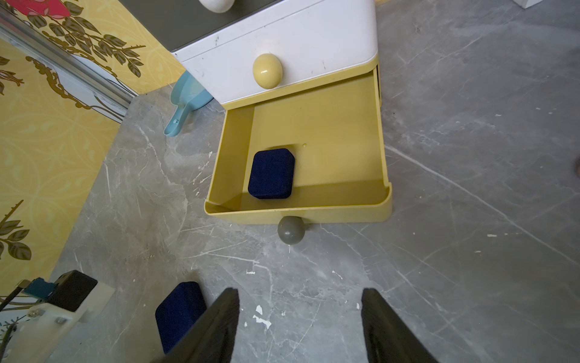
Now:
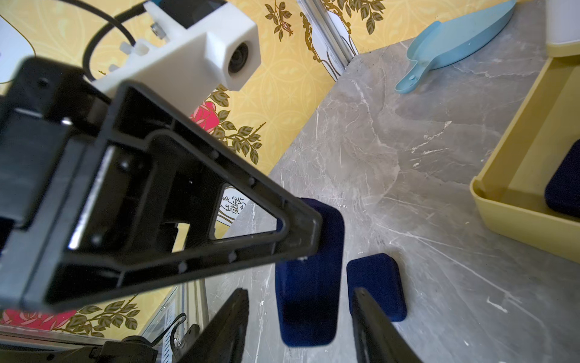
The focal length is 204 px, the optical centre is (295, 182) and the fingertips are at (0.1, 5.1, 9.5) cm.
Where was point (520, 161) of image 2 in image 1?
[243, 172]
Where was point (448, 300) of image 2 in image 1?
[230, 287]
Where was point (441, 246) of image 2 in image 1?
[220, 250]
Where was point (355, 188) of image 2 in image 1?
[158, 233]
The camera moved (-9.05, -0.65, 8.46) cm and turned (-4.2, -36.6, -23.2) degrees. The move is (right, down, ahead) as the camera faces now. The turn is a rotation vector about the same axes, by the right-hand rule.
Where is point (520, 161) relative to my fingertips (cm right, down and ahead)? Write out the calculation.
Match in image 1: (243, 172)
Lens distortion: small
Corrected for the turn = (243, 172) rotated by (4.2, 36.6, 23.2) degrees = (387, 163)
Shift in x = 387 − 520 = -133 px
Pixels from centre = 387 − 295 = 92 px
Depth = (focal length × move right − pixels from centre × move ahead) ÷ shift = (204 × (-9.05) − 92 × 8.46) ÷ (-133) = (-1846.2 − 778.32) ÷ (-133) = -2624.52 ÷ (-133) = 19.7 cm
Right of the camera = (x − centre x) × depth ÷ focal length = (520 − 295) × 19.7 ÷ 204 = 21.7 cm
Down from the camera = (y − centre y) × depth ÷ focal length = (161 − 182) × 19.7 ÷ 204 = -2.0 cm
From the fingertips = (right, down, depth) − fingertips = (21.7, -2.0, 19.7) − (0.1, 5.1, 9.5) = (21.6, -7.1, 10.2) cm
Would closing now pinch that exact spot? no
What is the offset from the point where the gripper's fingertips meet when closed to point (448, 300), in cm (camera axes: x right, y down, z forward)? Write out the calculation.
Match in image 1: (230, 287)
Lens distortion: small
Corrected for the turn = (230, 287) rotated by (4.2, 36.6, 23.2) degrees = (330, 259)
Shift in x = 330 − 448 = -118 px
Pixels from centre = 330 − 295 = 35 px
Depth = (focal length × move right − pixels from centre × move ahead) ÷ shift = (204 × (-9.05) − 35 × 8.46) ÷ (-118) = (-1846.2 − 296.1) ÷ (-118) = -2142.3 ÷ (-118) = 18.2 cm
Right of the camera ≈ 13.6 cm
Down from the camera ≈ 9.8 cm
From the fingertips = (right, down, depth) − fingertips = (13.6, 9.8, 18.2) − (0.1, 5.1, 9.5) = (13.5, 4.7, 8.7) cm
Would closing now pinch that exact spot? no
